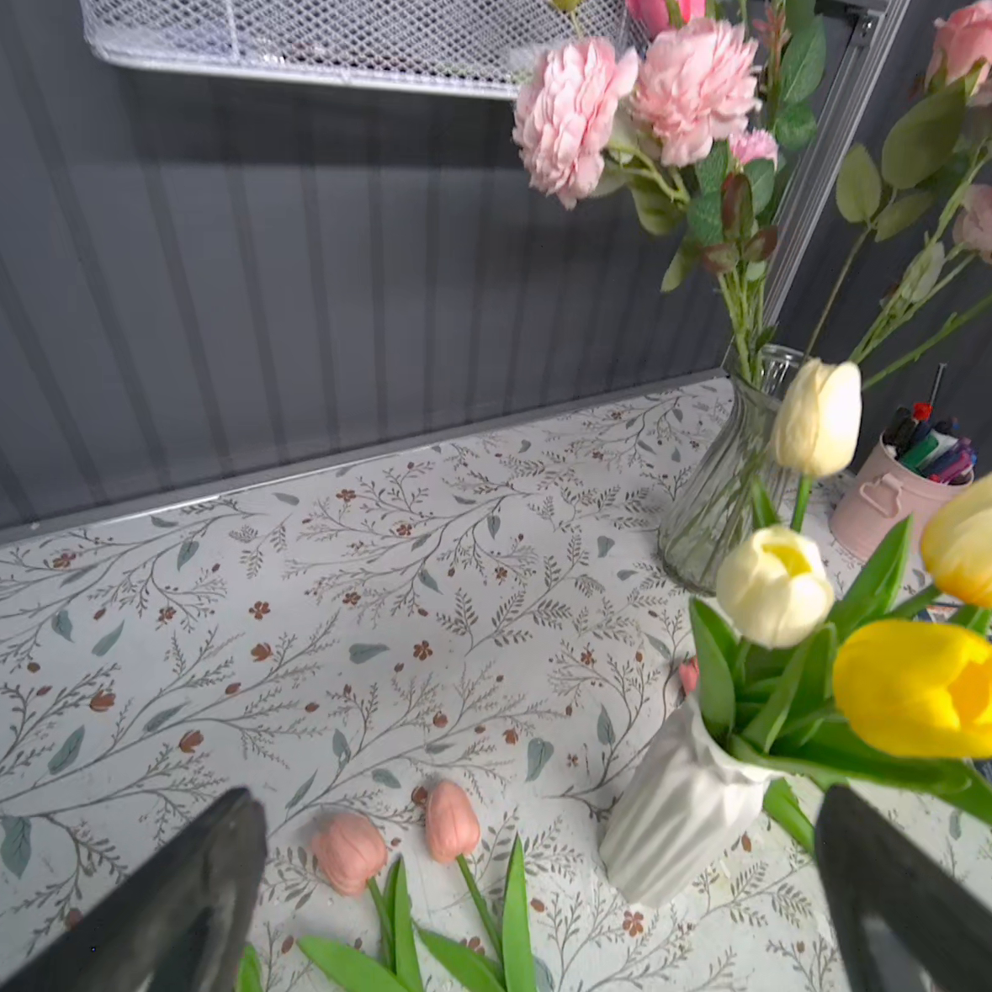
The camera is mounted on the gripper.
Which way, right or left, should a helper shove the white ribbed vase, as seen by the camera, so the gap between it and the gripper shrinks?
=> left
If some code reports x(the white ribbed vase) > x(the yellow tulip @ column 924, row 685) for this photo, which way across the image, right or left, does its x-axis run?
=> left
Would the yellow tulip @ column 924, row 685 appear on the left or right if this photo were shown unmirrored?
=> right
Ranked by vertical place in the image, with rank 1 nearest the top edge, which of the yellow tulip @ column 924, row 685 or the pink tulip @ column 352, row 849 has the lower-numbered rank?
=> the yellow tulip
Which would a lidar pulse from the camera bounce back from later: the pink tulip @ column 352, row 849 or the yellow tulip @ column 924, row 685?
=> the pink tulip
